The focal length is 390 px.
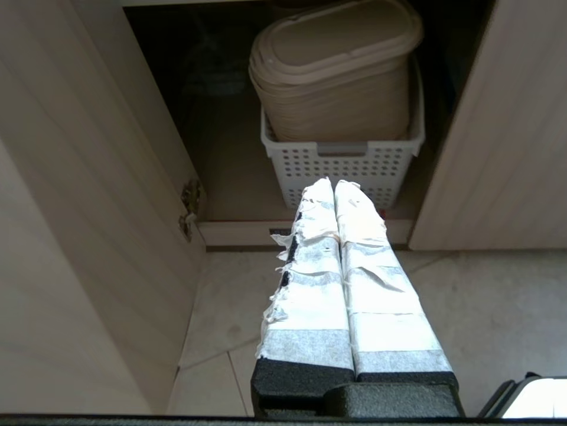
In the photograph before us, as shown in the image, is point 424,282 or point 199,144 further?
point 199,144

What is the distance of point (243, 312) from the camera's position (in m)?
0.739

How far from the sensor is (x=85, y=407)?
16.79 inches

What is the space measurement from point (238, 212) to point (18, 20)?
48.3 centimetres

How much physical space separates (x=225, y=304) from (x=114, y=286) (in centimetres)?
31.0

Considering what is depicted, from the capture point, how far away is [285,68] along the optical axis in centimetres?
52.0

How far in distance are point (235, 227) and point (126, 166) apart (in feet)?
0.907

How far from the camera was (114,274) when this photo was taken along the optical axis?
1.527 ft

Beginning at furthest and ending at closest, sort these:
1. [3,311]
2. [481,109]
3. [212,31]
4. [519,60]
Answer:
1. [212,31]
2. [481,109]
3. [519,60]
4. [3,311]

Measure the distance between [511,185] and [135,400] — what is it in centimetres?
61.2

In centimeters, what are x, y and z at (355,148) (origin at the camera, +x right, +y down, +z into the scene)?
(11.3, -10.0, 59.4)

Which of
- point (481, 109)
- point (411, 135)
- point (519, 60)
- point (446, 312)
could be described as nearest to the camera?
point (519, 60)

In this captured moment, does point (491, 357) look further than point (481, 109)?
Yes

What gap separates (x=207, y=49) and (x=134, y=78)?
543 mm

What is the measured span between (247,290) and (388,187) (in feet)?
1.106

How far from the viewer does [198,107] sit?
0.965 metres

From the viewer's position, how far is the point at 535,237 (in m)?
0.663

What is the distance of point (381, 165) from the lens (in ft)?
2.060

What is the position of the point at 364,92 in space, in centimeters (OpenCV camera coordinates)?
(12.0, -17.6, 55.7)

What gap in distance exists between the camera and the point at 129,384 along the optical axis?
507 millimetres

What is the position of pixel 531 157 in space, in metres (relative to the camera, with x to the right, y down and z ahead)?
(0.332, -0.074, 0.493)

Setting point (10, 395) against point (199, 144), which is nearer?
point (10, 395)

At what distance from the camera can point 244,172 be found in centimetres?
81.5
